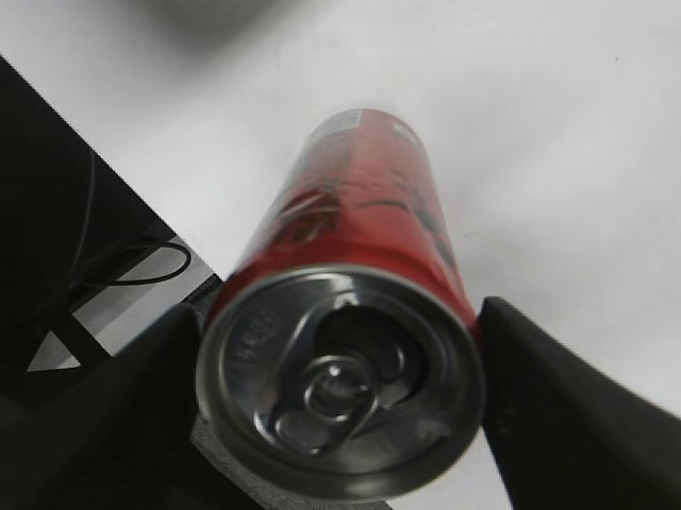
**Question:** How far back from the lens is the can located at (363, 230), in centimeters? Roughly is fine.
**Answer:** 10 centimeters from the camera.

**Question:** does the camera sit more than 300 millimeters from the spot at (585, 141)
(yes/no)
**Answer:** no

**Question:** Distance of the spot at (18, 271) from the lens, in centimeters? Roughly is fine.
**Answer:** Roughly 40 centimeters.

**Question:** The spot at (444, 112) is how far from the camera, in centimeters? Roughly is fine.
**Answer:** About 21 centimeters.

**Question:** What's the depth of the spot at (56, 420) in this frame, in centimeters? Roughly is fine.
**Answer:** Around 7 centimeters.

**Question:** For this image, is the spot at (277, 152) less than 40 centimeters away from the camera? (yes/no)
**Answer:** yes

